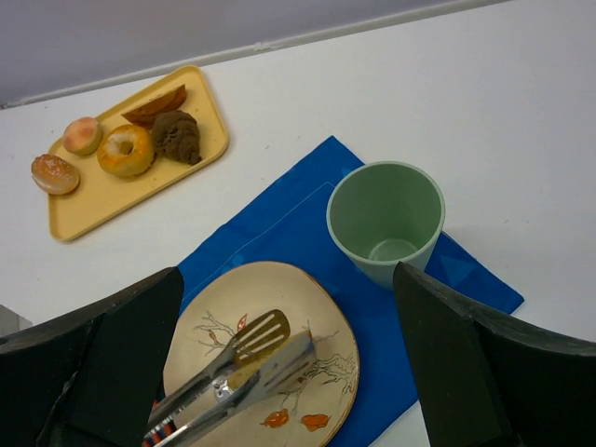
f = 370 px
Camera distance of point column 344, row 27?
About 57.5 cm.
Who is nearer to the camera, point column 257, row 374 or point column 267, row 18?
Point column 257, row 374.
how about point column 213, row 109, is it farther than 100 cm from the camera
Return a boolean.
False
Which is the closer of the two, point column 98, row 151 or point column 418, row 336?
Point column 418, row 336.
